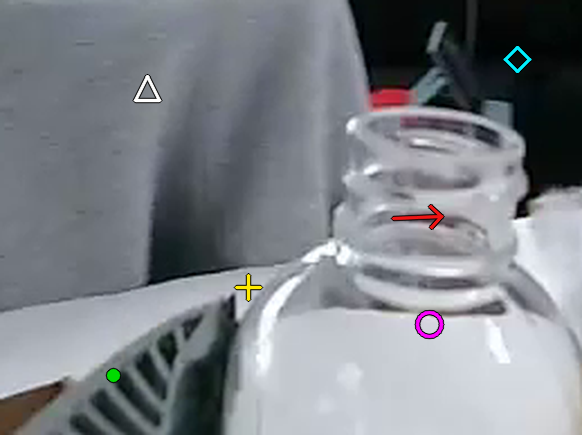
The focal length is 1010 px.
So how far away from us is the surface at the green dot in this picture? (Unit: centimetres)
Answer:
10.7 cm
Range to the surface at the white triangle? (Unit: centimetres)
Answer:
53.3 cm
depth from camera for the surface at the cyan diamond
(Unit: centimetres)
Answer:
229.8 cm
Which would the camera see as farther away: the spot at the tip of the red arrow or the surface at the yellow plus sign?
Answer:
The surface at the yellow plus sign
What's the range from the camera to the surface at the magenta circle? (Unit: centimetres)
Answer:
11.0 cm
